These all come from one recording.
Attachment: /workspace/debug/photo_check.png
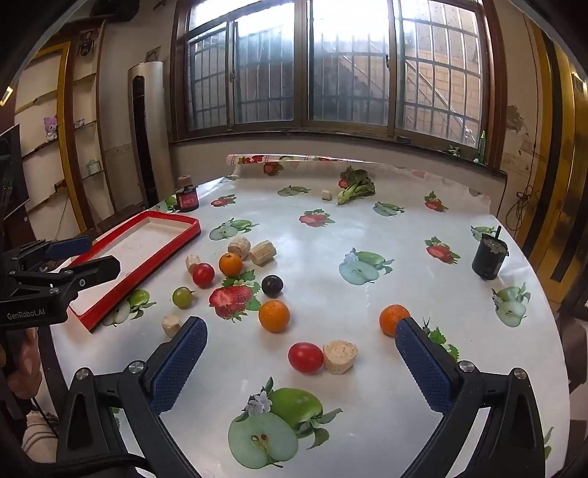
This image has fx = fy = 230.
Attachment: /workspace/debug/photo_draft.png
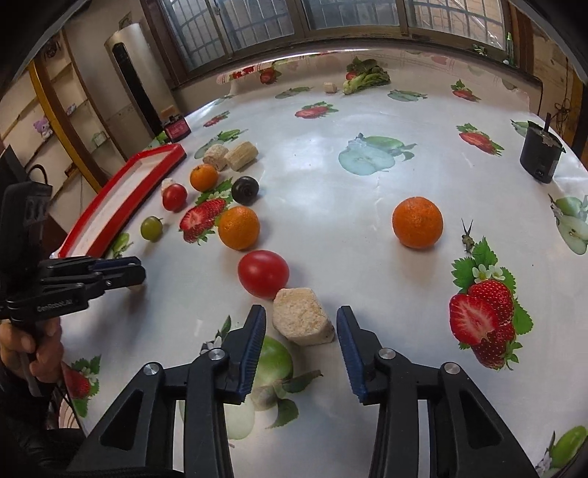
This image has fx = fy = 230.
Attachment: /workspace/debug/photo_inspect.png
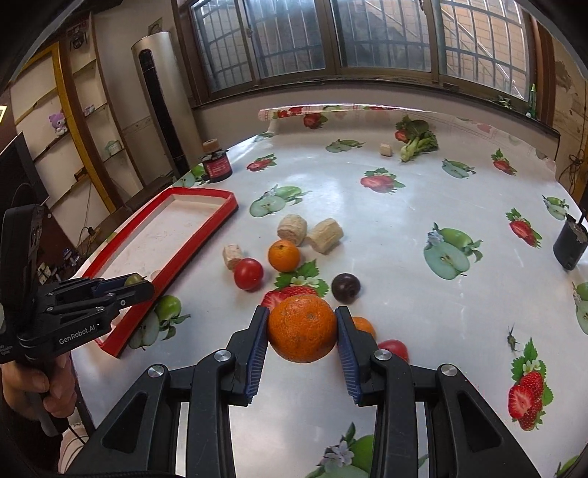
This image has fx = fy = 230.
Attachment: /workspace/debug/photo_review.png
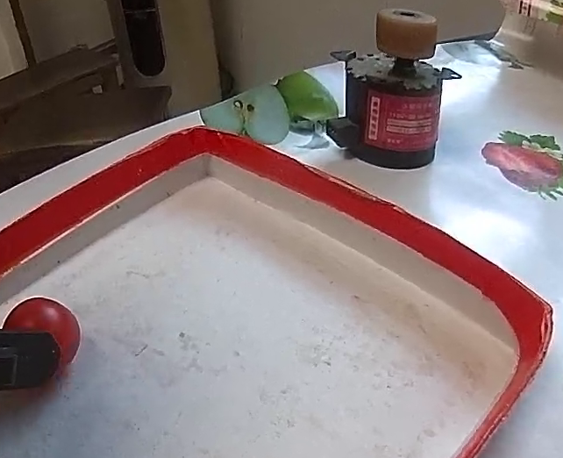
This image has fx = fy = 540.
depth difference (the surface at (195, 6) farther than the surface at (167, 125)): 151.1 cm.
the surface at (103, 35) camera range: 203.0 cm.
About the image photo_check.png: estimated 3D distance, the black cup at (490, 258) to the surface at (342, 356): 30.9 cm.
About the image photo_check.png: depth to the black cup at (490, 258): 27.8 cm.
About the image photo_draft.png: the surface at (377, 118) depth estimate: 27.5 cm.
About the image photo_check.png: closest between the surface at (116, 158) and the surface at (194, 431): The surface at (194, 431).
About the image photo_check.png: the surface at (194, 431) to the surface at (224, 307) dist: 15.9 cm.
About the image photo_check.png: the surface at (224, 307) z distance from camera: 26.8 cm.
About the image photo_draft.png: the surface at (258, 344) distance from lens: 9.6 cm.
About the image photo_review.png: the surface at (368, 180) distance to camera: 31.0 cm.
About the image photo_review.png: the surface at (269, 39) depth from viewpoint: 195.2 cm.
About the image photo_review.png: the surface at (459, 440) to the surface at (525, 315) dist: 5.5 cm.
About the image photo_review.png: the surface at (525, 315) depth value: 19.1 cm.
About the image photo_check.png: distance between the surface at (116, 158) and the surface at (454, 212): 260.0 cm.
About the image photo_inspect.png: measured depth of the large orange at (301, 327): 9.9 cm.
